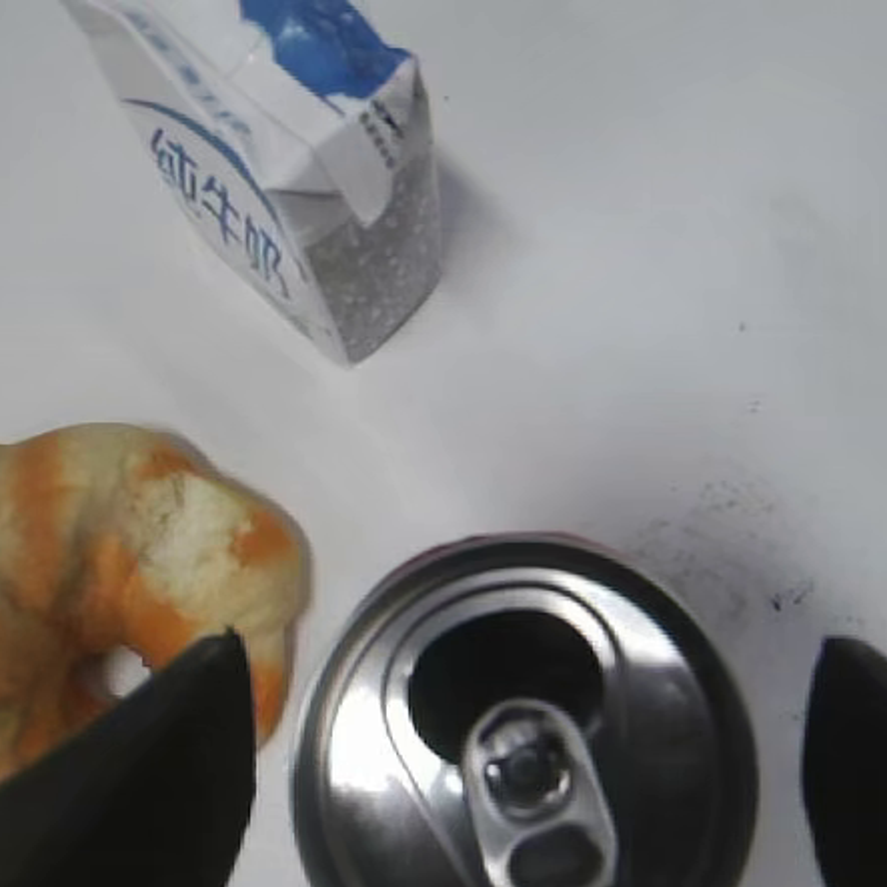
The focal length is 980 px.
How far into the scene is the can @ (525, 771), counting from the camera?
About 10.9 cm from the camera.
